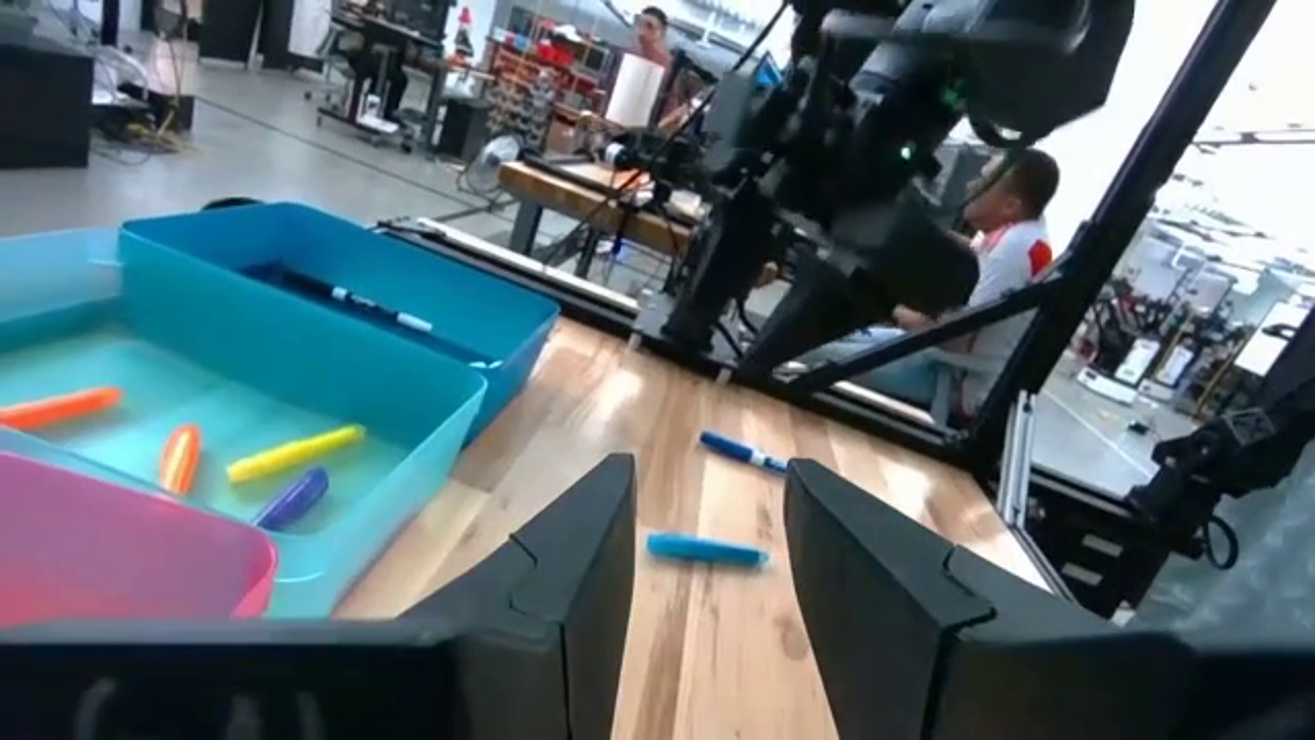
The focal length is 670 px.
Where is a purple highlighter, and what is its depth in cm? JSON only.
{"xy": [284, 510], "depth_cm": 32.2}
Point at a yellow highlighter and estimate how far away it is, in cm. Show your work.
Location: (294, 453)
Opposite edges: (228, 475), (364, 430)
Span in pixels = sqrt((364 - 228)^2 + (475 - 430)^2) = 143 px
True span ≈ 8.0 cm
Distance from the camera = focal length * true span / span in pixels = 670 * 8.0 / 143 = 37.5 cm
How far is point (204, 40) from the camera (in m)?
4.487
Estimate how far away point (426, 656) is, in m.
0.035
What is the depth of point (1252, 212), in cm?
359.3
